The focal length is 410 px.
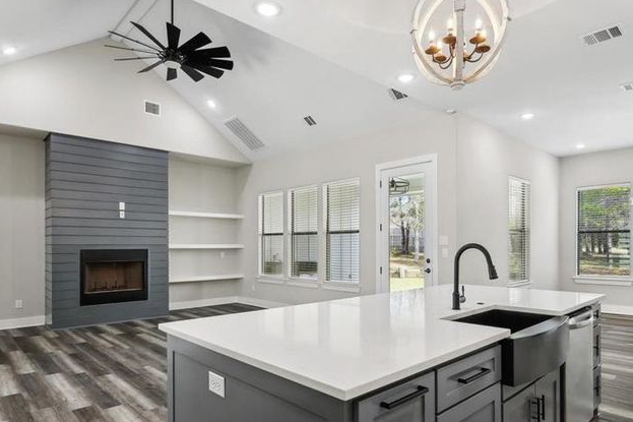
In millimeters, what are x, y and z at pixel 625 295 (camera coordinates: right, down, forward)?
(5425, 1484, 6870)

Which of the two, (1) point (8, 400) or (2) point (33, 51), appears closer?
(1) point (8, 400)

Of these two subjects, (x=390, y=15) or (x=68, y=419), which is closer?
(x=68, y=419)

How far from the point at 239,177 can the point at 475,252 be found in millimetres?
5273

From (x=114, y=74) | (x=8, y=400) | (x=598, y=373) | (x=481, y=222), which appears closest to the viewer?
(x=598, y=373)

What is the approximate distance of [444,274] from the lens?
5.24 meters

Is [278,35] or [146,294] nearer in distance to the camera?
[278,35]

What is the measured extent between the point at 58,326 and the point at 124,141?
298 centimetres

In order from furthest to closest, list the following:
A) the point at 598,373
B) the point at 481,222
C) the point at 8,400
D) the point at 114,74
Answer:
the point at 114,74 > the point at 481,222 > the point at 8,400 > the point at 598,373

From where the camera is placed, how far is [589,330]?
8.16 ft

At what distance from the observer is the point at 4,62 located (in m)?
5.89

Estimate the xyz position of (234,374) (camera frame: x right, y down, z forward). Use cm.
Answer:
(-29, 59, 146)

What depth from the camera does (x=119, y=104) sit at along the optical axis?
696cm

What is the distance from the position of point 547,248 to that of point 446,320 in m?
6.32

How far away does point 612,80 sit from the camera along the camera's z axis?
4.36 metres

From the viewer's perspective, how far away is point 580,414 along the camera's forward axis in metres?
2.40

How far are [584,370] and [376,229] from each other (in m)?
3.79

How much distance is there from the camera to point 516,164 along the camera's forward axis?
21.4ft

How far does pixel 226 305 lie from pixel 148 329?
239 centimetres

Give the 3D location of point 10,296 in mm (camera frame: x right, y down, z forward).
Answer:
(-4520, 1292, 6314)

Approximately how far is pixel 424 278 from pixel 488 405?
13.1 ft

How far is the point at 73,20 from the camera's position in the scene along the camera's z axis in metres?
5.52

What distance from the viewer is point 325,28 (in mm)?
3513
